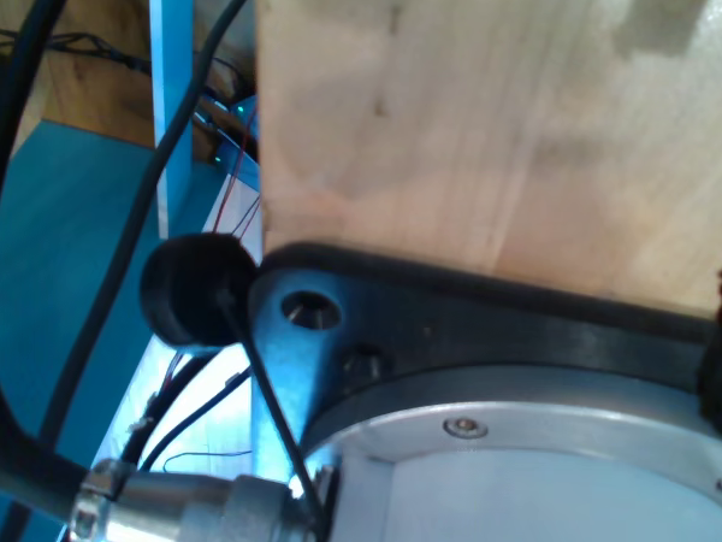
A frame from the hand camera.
Find the pale wooden panel and give the pixel.
(457, 124)
What is the depth value of the point at (325, 395)?
about 16cm
Where in the image do you see a black bracket, and how far from the camera (in centimetres)?
(457, 318), 14cm
